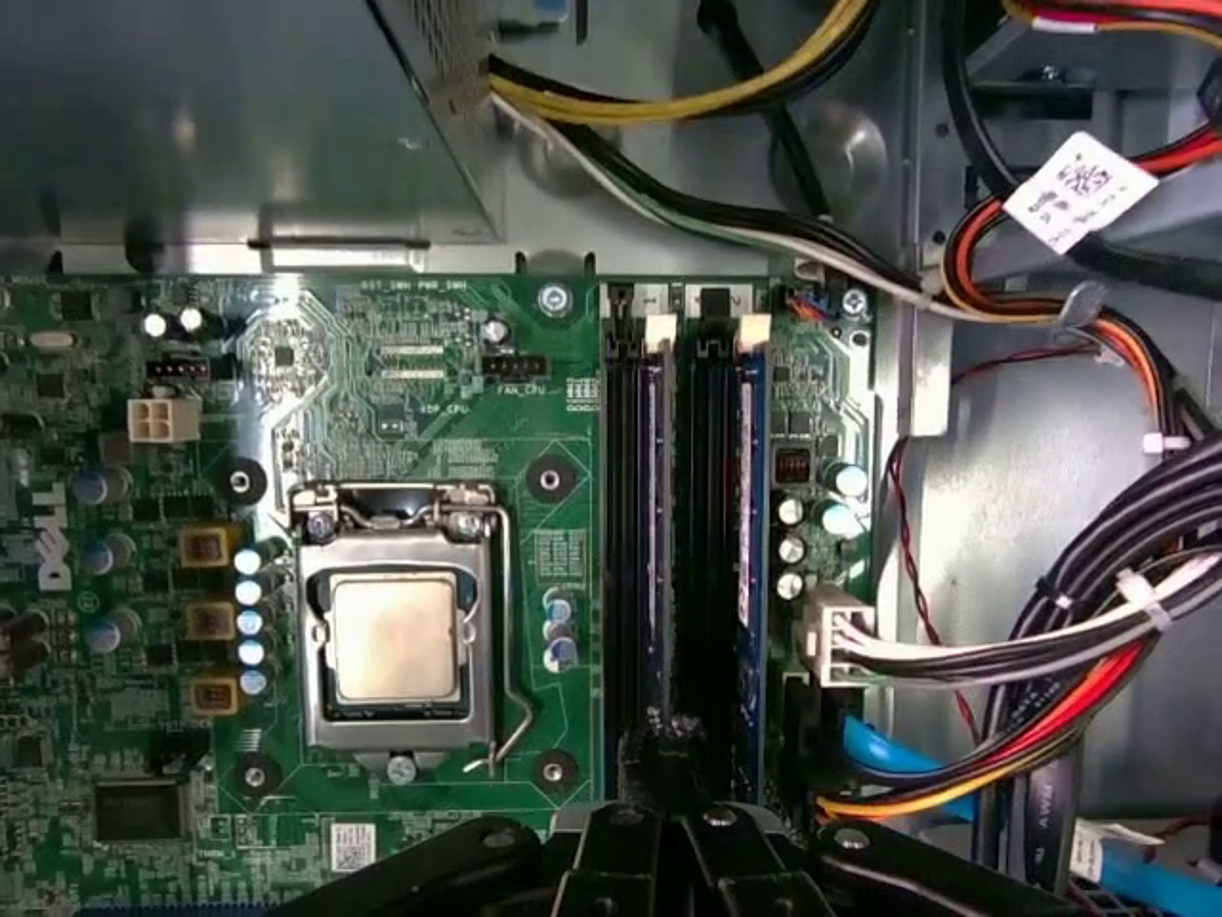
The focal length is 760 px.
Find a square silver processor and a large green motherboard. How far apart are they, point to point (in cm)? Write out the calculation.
Square silver processor: pixel (396, 619), depth ≈ 18.3 cm
Large green motherboard: pixel (249, 707), depth ≈ 18.9 cm
Gap in the image plane ≈ 4.6 cm
Depth gap = 18.9 - 18.3 = 0.6 cm
Straight-line distance = sqrt(gap in the image plane^2 + depth gap^2) = sqrt(4.6^2 + 0.6^2) = 4.6 cm
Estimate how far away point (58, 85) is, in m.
0.09
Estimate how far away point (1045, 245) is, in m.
0.14
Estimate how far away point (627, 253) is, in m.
0.19
